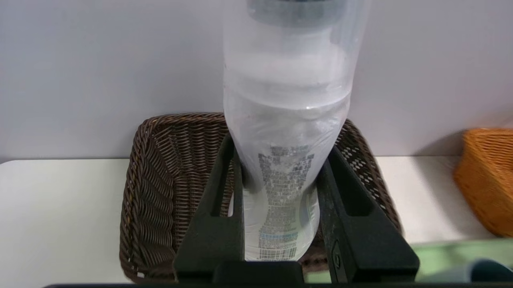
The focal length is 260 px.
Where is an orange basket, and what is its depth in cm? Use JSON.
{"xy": [483, 172], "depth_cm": 40.2}
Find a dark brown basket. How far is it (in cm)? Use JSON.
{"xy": [178, 139], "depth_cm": 34.9}
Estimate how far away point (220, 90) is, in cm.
32.3
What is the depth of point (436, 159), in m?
0.506
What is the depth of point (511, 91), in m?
0.390
